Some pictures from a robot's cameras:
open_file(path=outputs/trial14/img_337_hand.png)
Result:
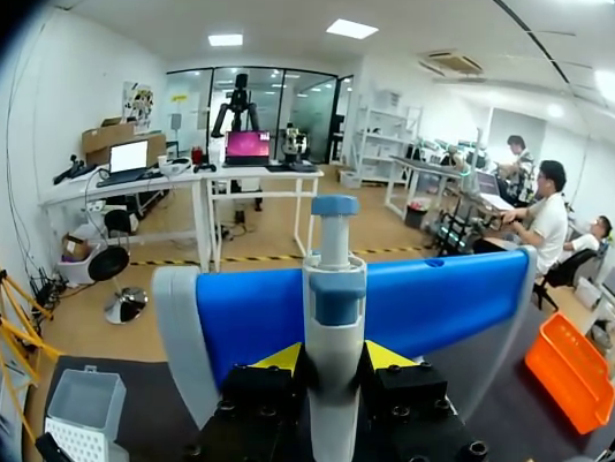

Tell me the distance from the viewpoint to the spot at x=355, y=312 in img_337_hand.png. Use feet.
0.3 feet
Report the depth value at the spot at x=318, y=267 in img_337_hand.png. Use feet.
0.3 feet
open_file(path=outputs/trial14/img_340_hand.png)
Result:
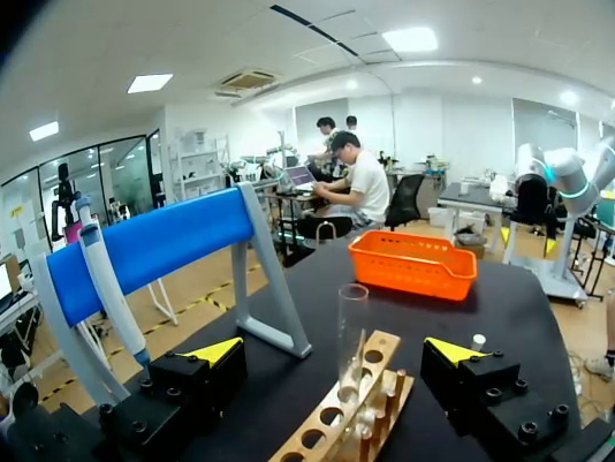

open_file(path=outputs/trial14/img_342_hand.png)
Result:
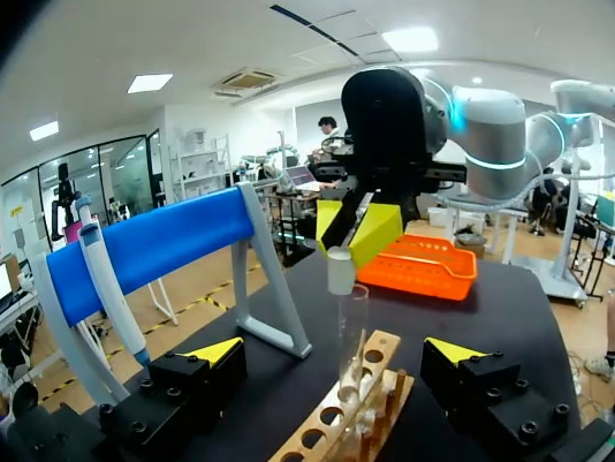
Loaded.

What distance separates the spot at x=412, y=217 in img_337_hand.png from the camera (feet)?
9.0 feet
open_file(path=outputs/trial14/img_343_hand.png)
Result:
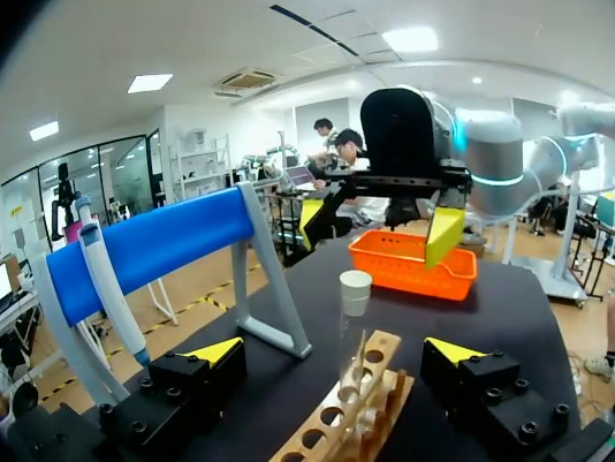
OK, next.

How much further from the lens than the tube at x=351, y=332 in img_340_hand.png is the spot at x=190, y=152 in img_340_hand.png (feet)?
13.1 feet
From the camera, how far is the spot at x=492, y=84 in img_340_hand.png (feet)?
9.3 feet
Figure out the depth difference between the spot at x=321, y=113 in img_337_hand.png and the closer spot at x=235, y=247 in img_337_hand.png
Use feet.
10.4 feet
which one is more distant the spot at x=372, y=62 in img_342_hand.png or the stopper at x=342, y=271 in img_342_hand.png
the spot at x=372, y=62 in img_342_hand.png
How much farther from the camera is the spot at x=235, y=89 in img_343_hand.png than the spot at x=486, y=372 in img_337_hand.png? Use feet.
12.3 feet
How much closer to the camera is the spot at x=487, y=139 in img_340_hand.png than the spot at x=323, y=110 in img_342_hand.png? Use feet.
6.3 feet
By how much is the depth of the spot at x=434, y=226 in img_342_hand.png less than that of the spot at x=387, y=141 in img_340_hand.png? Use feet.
5.5 feet
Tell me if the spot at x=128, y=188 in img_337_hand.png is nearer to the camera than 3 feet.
no
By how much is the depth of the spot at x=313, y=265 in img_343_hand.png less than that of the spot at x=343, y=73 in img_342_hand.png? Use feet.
9.0 feet
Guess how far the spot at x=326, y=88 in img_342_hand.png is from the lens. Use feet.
14.3 feet
